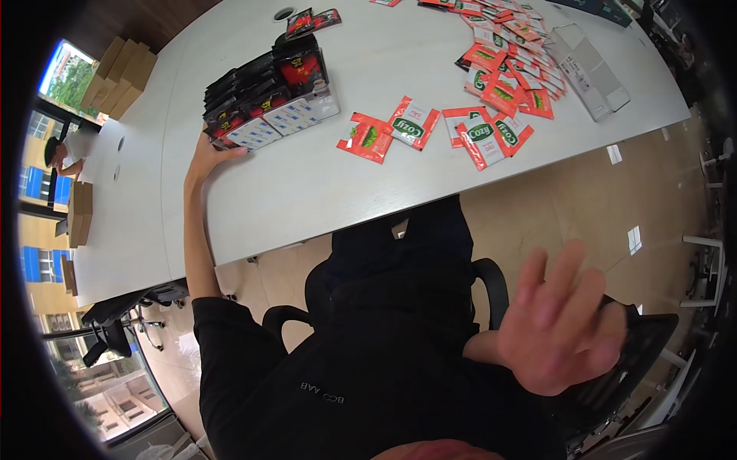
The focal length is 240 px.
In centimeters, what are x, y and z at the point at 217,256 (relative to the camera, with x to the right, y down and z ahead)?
(-28.9, 7.6, 34.1)

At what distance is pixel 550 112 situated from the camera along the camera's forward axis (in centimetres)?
31.8

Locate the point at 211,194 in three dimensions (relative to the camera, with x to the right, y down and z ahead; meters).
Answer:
(-0.312, -0.036, 0.355)

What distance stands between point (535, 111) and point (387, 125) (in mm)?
267

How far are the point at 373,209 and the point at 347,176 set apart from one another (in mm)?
61

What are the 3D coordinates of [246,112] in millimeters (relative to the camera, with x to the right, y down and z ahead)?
(-186, -141, 269)

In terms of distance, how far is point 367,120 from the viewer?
0.343m

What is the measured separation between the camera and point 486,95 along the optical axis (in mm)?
322

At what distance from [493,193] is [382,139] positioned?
834mm

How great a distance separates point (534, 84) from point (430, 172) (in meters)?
0.276

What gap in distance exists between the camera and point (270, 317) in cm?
51.7

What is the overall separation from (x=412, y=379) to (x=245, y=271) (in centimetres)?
99.5

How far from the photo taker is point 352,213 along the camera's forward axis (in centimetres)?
33.6

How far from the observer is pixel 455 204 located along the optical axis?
598 millimetres

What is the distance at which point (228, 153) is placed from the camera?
323 mm

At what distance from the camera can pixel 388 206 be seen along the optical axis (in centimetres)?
33.3

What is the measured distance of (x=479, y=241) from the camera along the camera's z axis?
103.5cm
